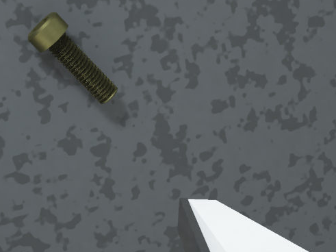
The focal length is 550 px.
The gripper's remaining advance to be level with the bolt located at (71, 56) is 0.13 meters.
